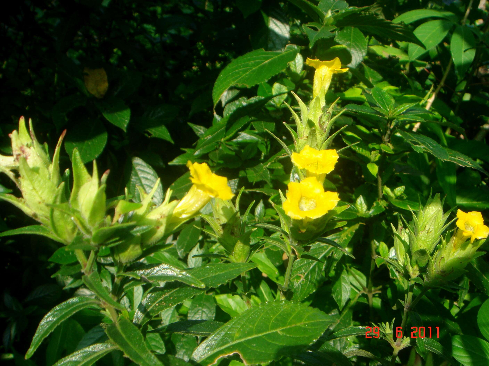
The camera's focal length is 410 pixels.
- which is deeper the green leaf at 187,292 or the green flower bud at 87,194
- The green leaf.
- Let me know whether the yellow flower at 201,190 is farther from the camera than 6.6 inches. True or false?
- True.
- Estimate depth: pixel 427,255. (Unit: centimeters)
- 31.2 centimeters.
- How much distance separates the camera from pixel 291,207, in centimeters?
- 27.2 centimeters.
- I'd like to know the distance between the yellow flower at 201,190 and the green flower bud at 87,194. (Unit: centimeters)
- 6.9 centimeters.
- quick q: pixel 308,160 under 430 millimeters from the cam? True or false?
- True.
